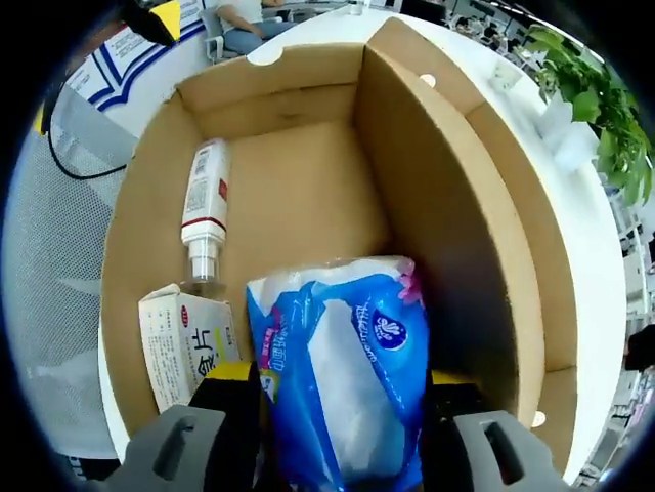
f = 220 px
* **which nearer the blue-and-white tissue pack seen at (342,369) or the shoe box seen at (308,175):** the blue-and-white tissue pack
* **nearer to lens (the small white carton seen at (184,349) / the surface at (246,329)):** the small white carton seen at (184,349)
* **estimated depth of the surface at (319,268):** 98 mm
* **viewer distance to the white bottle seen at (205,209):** 119 mm
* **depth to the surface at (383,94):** 108 mm
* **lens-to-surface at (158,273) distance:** 91 mm
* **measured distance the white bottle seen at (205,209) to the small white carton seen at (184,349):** 89 mm
